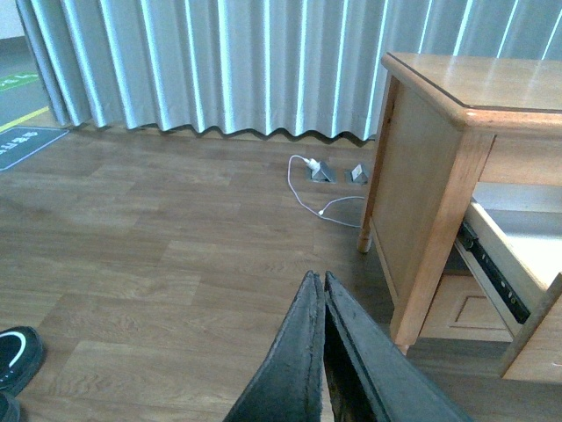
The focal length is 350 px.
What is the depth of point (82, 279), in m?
0.88
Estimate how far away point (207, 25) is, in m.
1.46
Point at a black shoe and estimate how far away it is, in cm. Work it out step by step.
Location: (20, 342)
Edge pixels: (21, 327), (21, 389)
Size in pixels = 389 - 327 = 62 px
True size ~ 11.0 cm
Distance = focal length * true size / size in pixels = 350 * 11.0 / 62 = 62.1 cm
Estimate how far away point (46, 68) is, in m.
1.58
